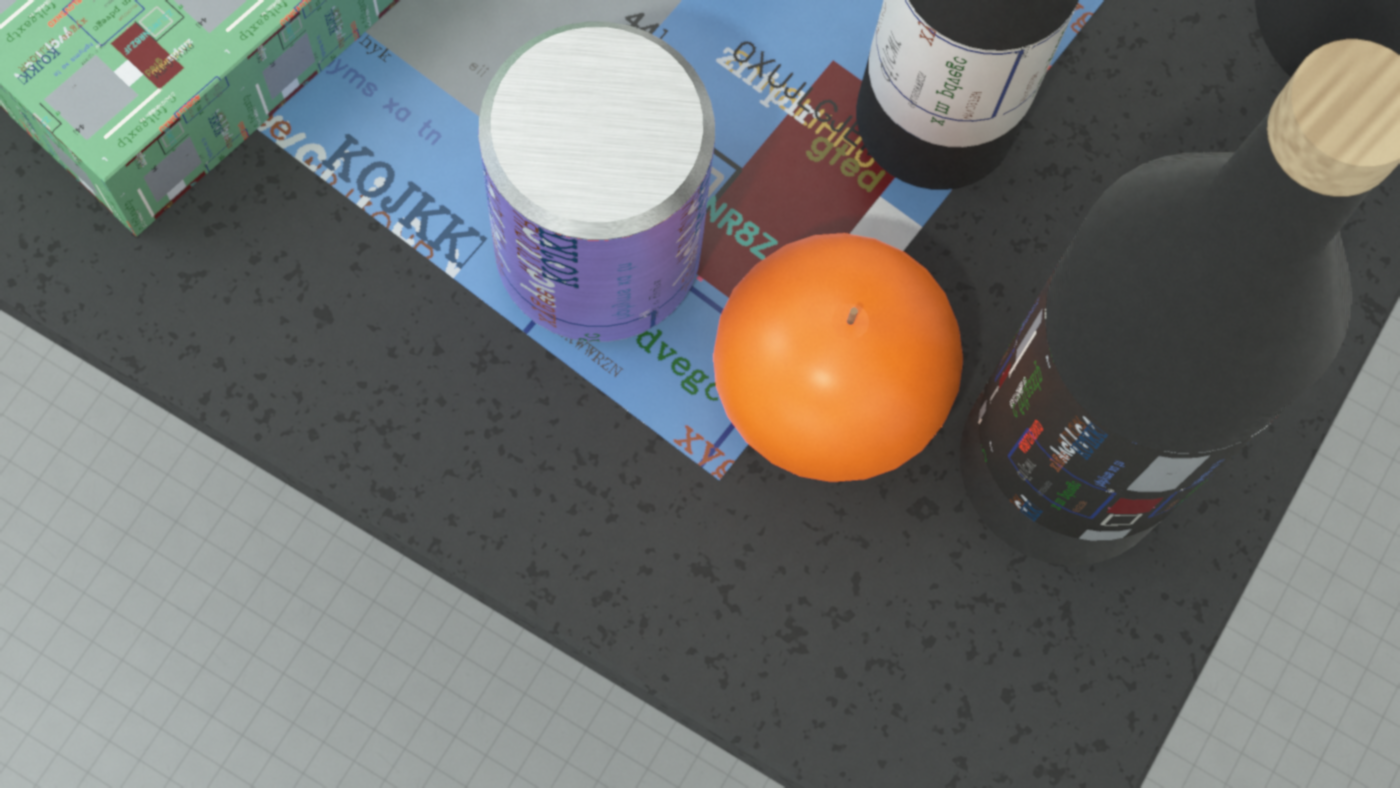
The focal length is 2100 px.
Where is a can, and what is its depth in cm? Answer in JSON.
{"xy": [597, 178], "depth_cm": 64.7}
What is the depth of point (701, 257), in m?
0.759
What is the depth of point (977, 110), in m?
0.703
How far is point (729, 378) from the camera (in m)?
0.691
